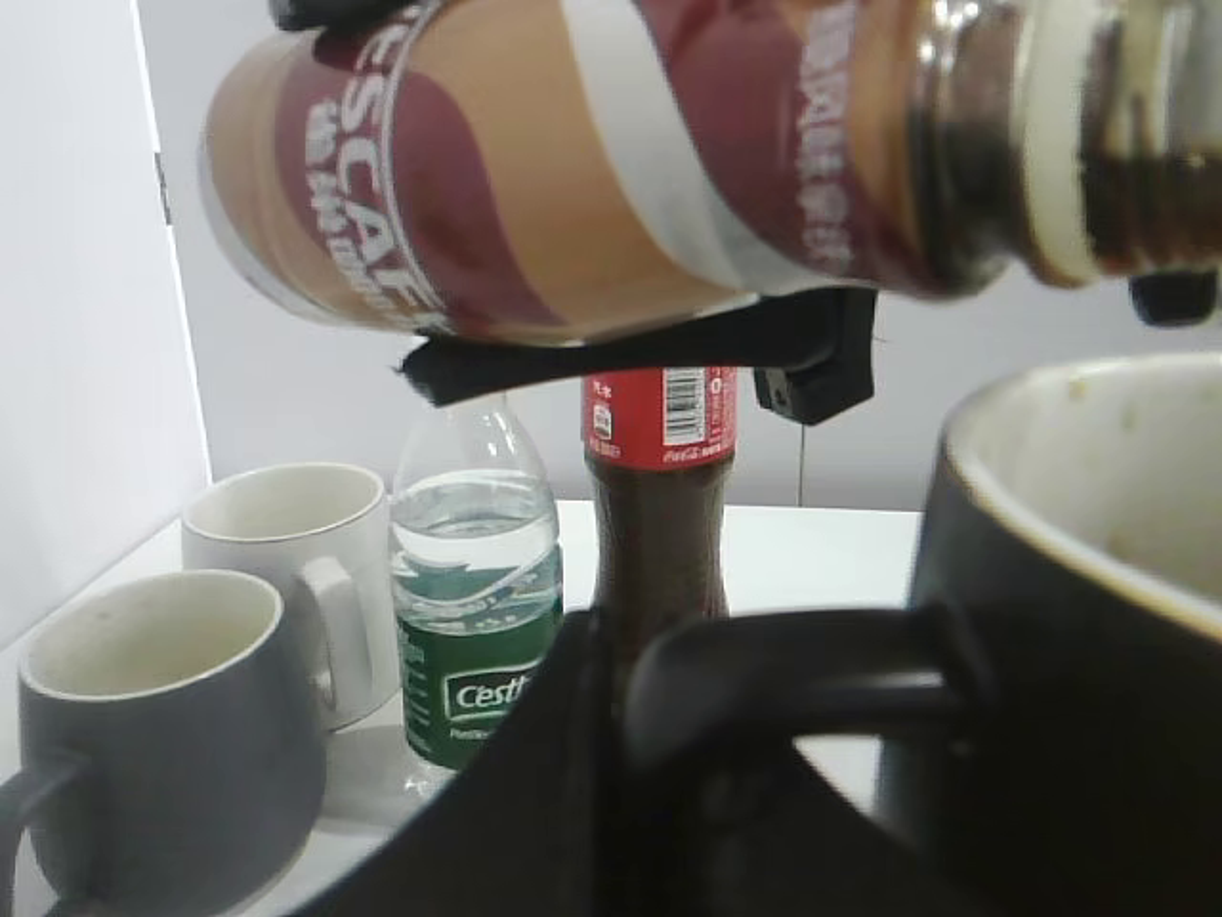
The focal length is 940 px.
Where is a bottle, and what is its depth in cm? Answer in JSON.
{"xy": [472, 507], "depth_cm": 30.4}
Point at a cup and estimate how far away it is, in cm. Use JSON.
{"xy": [167, 788], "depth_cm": 27.6}
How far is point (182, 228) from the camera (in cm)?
59.6
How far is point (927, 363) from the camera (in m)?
0.601
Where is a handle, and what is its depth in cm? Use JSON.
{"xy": [333, 591], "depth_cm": 35.5}
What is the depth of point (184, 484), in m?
0.609
